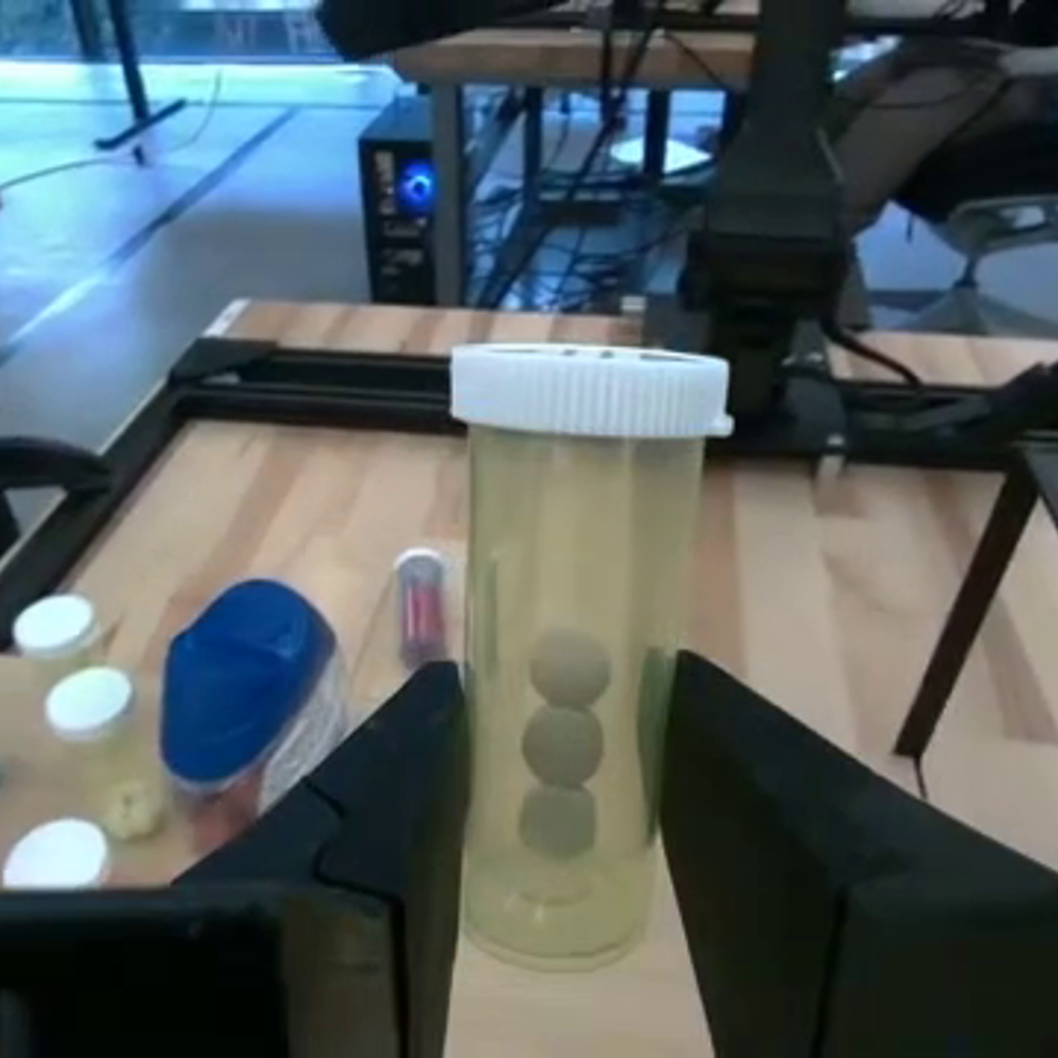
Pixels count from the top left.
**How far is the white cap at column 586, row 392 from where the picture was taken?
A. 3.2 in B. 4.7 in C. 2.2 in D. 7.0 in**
A

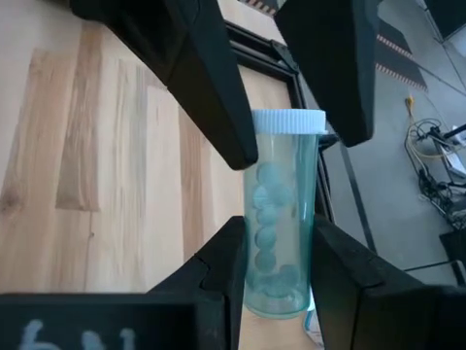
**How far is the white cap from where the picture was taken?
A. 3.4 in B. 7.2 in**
A

